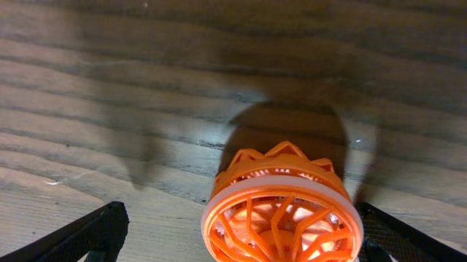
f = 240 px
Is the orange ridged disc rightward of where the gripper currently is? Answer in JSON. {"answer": true}
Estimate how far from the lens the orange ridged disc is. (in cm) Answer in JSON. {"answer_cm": 7.1}
